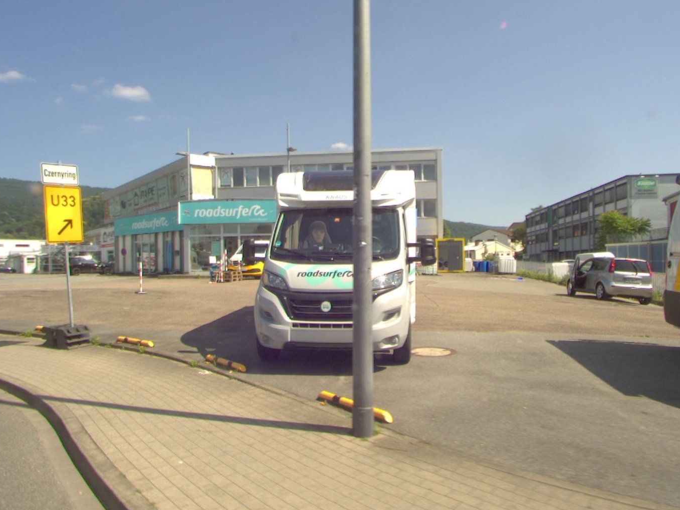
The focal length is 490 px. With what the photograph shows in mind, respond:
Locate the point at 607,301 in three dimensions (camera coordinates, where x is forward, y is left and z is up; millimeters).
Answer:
(16888, -9163, -1541)

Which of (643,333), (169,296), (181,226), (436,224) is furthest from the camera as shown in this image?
(436,224)

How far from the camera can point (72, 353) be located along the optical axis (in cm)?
769

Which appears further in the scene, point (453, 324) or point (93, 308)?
point (93, 308)

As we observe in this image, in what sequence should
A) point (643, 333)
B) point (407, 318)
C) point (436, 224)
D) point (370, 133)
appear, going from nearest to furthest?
point (370, 133) → point (407, 318) → point (643, 333) → point (436, 224)

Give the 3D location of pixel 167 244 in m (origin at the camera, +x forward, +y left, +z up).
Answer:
(34.47, 12.09, 0.73)

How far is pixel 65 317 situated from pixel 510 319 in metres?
9.94

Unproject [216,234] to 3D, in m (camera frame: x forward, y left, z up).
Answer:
(30.45, 7.66, 1.23)

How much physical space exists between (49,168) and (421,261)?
6.13 m

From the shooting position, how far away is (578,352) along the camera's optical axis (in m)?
7.11

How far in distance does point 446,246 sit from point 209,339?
38.9m

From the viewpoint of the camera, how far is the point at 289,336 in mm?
5812

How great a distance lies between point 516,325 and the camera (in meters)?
9.94

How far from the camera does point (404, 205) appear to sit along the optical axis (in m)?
7.21

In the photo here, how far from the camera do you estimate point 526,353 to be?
7.04 meters

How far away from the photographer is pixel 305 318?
232 inches

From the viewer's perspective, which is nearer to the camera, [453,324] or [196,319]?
[453,324]

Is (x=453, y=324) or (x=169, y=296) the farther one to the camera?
(x=169, y=296)

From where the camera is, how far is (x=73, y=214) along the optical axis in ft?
27.2

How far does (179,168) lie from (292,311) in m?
46.9

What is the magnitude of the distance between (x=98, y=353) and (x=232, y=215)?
2293cm

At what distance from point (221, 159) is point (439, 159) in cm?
2114

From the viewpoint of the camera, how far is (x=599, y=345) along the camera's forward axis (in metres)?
7.79
